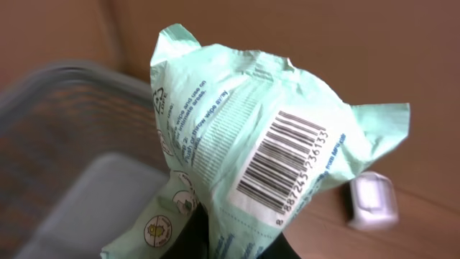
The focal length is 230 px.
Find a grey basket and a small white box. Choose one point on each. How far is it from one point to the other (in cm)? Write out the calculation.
Grey basket: pixel (77, 110), depth ≈ 47.0 cm
Small white box: pixel (371, 186), depth ≈ 56.3 cm
Offset in the image plane ≈ 67.7 cm
Depth offset = 56.3 - 47.0 = 9.3 cm
Total distance = √(offset in the image plane² + depth offset²) = √(67.7² + 9.3²) = 68.3 cm
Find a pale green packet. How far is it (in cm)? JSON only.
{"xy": [267, 141], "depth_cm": 6.8}
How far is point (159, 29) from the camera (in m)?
0.575
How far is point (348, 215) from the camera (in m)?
0.606
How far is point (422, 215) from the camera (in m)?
0.639
